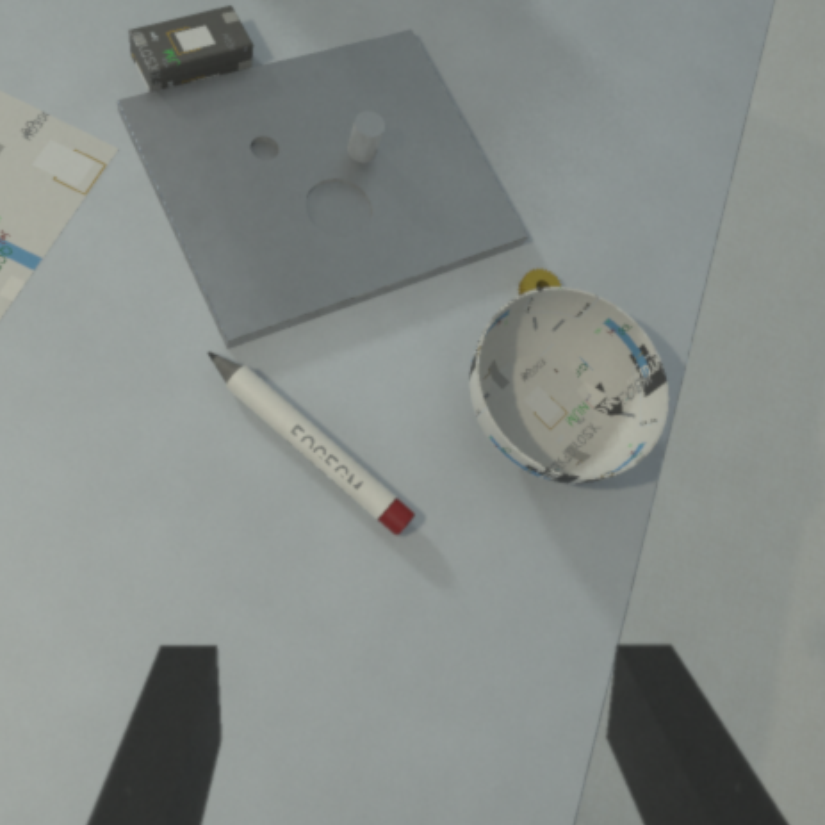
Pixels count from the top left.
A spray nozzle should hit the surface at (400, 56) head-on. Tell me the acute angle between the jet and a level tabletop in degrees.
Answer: 90
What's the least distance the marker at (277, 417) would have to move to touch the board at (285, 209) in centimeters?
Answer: 0.8
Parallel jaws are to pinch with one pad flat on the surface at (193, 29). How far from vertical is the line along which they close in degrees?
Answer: 0
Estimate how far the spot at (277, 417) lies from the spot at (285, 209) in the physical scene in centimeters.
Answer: 11.9
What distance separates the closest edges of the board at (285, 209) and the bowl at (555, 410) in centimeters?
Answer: 5.0
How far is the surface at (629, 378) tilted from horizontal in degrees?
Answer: 65
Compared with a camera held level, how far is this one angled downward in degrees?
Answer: 66
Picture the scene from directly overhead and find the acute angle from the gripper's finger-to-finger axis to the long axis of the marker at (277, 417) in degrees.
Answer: 40
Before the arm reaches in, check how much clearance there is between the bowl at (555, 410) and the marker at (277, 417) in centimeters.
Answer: 5.0
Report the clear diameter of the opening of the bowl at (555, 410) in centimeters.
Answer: 9.6
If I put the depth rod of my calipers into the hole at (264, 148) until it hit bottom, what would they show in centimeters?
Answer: 0.5
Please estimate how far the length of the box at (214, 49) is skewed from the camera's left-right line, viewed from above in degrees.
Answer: 29
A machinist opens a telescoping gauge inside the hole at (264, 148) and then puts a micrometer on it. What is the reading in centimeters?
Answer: 1.5
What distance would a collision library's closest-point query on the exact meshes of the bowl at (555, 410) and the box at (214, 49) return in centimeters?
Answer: 20.5
